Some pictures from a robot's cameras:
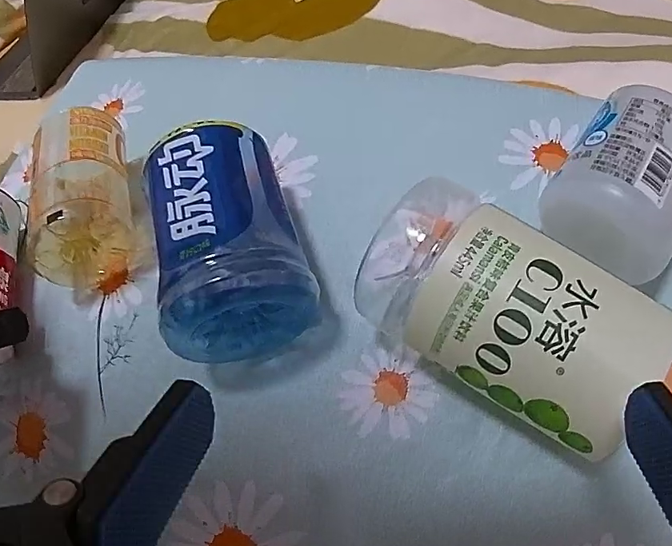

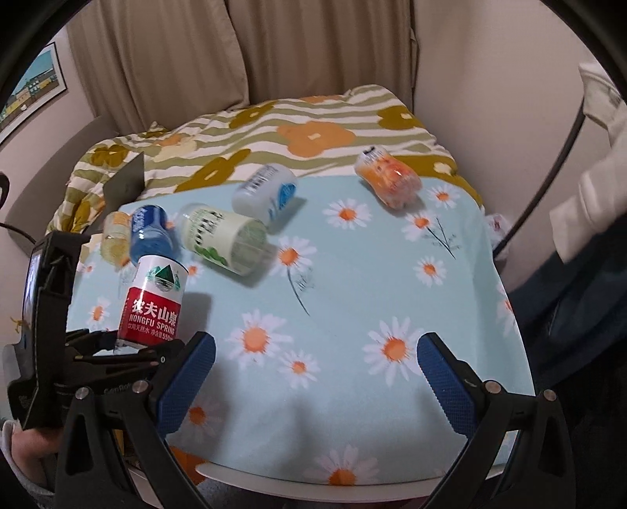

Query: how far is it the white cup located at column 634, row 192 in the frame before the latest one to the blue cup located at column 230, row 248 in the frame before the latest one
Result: 14.9 centimetres
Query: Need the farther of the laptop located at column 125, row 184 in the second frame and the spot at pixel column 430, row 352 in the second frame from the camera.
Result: the laptop located at column 125, row 184 in the second frame
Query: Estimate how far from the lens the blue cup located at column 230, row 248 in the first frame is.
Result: 17.3 centimetres
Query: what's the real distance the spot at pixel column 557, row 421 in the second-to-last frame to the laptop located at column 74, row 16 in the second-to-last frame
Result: 84.4 centimetres
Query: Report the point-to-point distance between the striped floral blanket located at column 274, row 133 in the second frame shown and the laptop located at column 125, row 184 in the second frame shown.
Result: 62.9 centimetres
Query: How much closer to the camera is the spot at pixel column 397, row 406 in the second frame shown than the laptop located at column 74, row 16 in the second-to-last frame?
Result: 46.2 centimetres
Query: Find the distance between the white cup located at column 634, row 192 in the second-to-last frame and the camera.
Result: 15.4 centimetres
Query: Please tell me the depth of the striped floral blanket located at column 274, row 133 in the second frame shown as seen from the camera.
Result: 79.9 centimetres
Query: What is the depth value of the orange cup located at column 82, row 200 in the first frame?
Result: 21.2 centimetres
